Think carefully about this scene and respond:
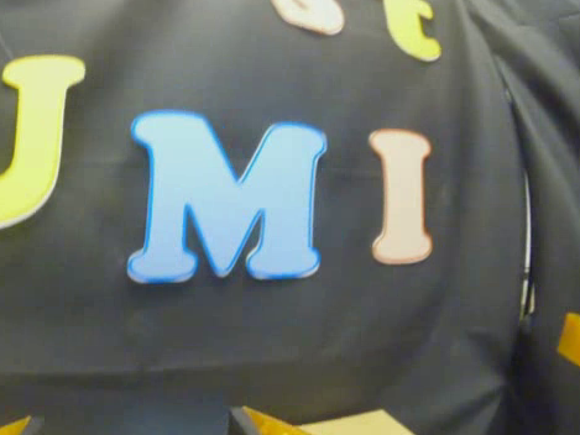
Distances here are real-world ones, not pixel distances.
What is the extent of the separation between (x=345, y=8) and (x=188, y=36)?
0.298 m

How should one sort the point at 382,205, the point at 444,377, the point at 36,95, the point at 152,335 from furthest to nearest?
1. the point at 444,377
2. the point at 382,205
3. the point at 152,335
4. the point at 36,95

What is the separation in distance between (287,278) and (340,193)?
0.557 ft

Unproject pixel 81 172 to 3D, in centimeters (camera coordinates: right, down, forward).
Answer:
(-26.9, -7.2, 46.3)

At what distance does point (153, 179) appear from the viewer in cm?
50.5

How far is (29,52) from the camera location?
0.432m

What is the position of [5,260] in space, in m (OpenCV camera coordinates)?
(-0.377, 0.063, 0.426)

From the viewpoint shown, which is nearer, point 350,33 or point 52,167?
point 52,167

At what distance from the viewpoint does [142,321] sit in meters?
0.520

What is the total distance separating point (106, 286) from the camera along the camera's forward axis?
0.490m

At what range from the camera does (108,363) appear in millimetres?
503

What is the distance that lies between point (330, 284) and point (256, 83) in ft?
1.202

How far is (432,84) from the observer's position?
675 mm

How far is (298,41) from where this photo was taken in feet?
1.925

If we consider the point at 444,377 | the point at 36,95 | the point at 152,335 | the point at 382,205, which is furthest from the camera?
the point at 444,377

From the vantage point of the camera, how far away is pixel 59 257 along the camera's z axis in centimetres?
45.7

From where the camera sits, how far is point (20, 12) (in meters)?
0.420

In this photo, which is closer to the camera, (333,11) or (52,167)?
(52,167)

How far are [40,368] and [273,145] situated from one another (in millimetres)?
516

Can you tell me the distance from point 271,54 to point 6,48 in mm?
397

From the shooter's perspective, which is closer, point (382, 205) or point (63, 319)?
point (63, 319)

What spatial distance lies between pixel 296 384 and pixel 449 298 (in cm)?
33.8

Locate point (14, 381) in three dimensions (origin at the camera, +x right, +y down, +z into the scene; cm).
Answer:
(-39.7, 29.1, 44.2)
